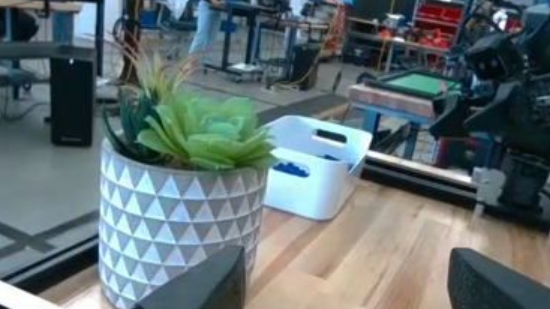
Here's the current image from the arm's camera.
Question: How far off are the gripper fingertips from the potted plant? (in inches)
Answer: 9.8 inches.

